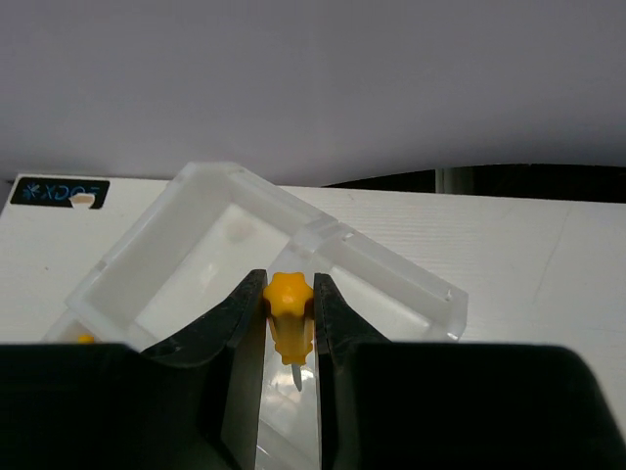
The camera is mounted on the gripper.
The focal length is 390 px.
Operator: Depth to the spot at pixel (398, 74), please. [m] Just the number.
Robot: 0.271
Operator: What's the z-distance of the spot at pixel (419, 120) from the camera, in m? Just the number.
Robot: 0.316
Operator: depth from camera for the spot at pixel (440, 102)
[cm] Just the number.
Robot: 29.4
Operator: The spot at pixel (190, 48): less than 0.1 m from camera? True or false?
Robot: False.
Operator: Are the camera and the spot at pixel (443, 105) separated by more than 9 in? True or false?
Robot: True.
